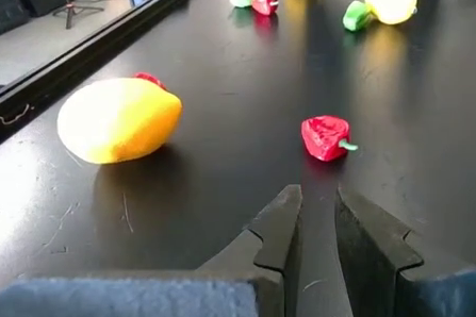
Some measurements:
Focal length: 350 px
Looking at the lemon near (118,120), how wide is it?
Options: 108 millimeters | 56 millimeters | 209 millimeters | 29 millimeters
56 millimeters
